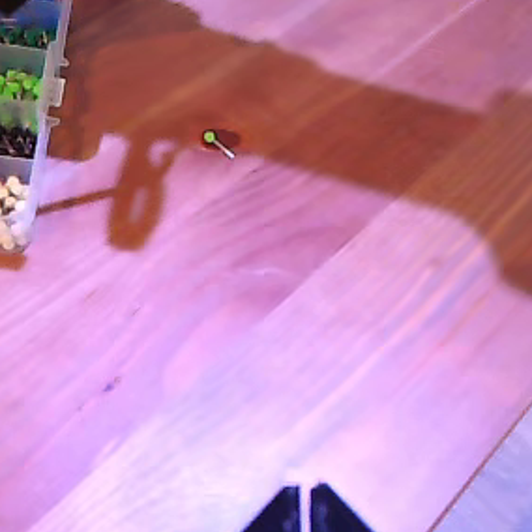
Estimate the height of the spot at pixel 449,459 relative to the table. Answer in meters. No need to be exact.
0.00
